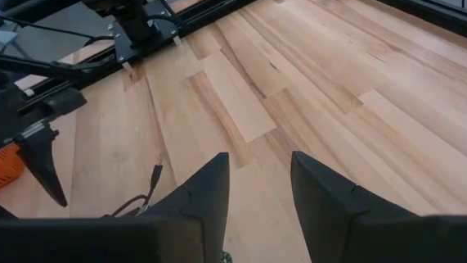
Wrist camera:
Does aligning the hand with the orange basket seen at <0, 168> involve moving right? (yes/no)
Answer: no
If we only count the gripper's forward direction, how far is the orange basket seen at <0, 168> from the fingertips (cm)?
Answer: about 22 centimeters
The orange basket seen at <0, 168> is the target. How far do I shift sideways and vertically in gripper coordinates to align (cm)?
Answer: 34 centimeters to the left, 14 centimeters down
